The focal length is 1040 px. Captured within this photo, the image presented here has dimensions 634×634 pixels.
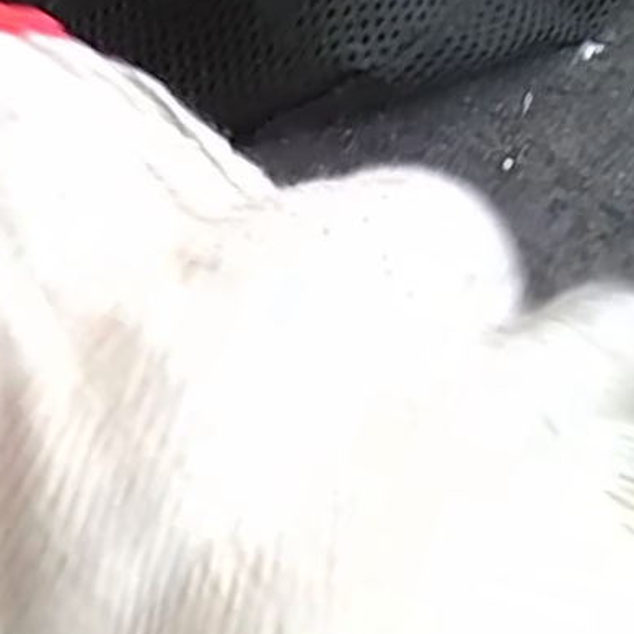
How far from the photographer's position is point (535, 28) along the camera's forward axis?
0.954 feet

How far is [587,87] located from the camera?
294mm

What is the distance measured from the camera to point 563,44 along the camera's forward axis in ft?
0.979

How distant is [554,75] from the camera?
0.294 metres

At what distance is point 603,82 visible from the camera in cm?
29.8

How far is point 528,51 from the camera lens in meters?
0.290

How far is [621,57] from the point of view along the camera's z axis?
30.2 centimetres
